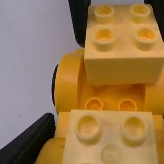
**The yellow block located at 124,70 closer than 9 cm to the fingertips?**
Yes

